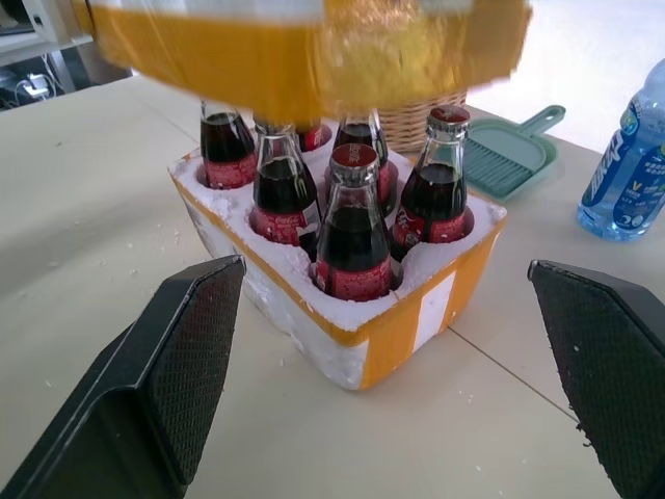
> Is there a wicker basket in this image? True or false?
true
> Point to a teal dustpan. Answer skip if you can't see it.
(508,156)
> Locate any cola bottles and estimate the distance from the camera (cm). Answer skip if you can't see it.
(353,225), 24.2 centimetres
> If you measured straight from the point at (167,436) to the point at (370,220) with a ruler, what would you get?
approx. 19.5 centimetres
